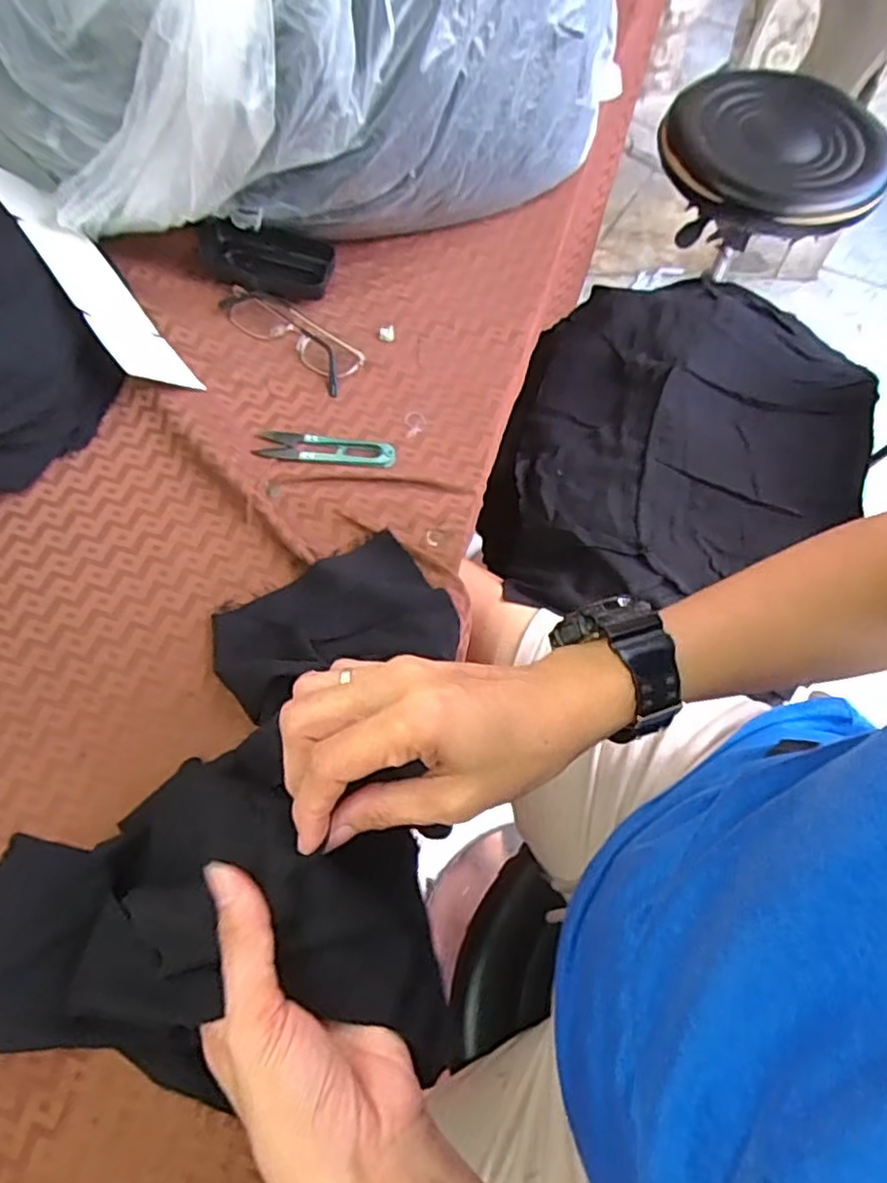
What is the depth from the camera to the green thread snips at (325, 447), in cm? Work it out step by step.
Edge pixels: (254, 450), (394, 463)
Real size across the line of sight ~ 10.4 cm
Size in pixels = sqrt((394 - 254)**2 + (463 - 450)**2) = 141 px
Focal length ~ 670 px
Distance from the camera = focal length * real size / size in pixels = 670 * 10.4 / 141 = 49.4 cm
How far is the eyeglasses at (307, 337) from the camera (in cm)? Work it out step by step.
Edge pixels: (231, 289), (351, 377)
Real size across the line of sight ~ 11.8 cm
Size in pixels = sqrt((351 - 231)**2 + (377 - 289)**2) = 149 px
Distance from the camera = focal length * real size / size in pixels = 670 * 11.8 / 149 = 53.1 cm
